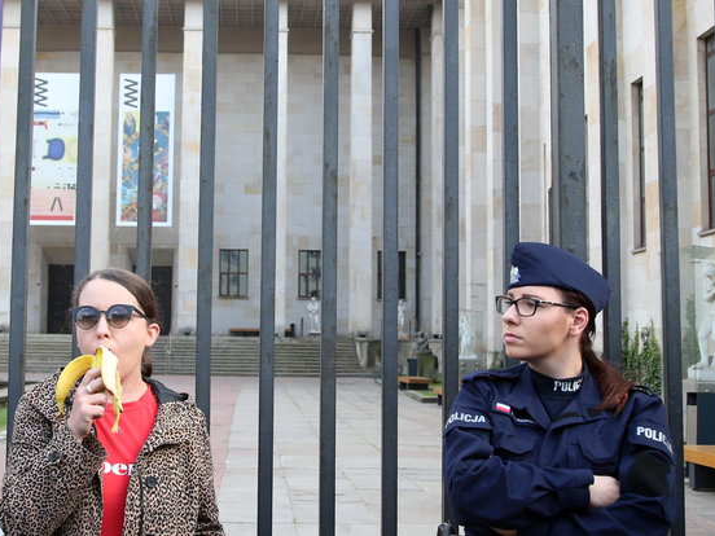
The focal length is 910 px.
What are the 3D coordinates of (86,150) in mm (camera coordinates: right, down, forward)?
(-838, -362, 2769)

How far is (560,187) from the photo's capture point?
2.88 m

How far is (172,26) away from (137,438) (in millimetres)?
34964

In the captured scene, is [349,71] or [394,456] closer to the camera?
[394,456]

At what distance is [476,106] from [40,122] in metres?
14.8

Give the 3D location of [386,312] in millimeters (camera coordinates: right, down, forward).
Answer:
(88, 137, 2805)

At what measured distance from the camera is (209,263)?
274 centimetres

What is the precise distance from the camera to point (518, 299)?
93.7 inches

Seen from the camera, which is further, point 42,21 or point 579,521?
point 42,21

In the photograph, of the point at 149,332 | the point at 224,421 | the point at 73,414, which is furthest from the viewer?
the point at 224,421

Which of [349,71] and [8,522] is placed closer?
[8,522]

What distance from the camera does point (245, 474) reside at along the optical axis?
8.88 m

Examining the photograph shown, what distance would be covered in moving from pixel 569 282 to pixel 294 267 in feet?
113

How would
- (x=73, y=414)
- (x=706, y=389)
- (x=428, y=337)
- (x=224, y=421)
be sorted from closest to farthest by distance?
(x=73, y=414)
(x=706, y=389)
(x=224, y=421)
(x=428, y=337)

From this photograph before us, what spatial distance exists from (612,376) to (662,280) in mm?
643

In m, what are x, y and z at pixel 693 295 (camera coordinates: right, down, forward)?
(4.11, 0.34, 11.47)

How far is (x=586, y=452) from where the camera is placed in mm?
2250

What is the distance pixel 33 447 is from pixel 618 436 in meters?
1.42

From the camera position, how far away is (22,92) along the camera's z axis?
8.82ft

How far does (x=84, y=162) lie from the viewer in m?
2.75

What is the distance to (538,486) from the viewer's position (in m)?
2.12

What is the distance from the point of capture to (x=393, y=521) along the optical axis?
2.73 metres

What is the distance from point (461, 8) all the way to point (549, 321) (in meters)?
26.1
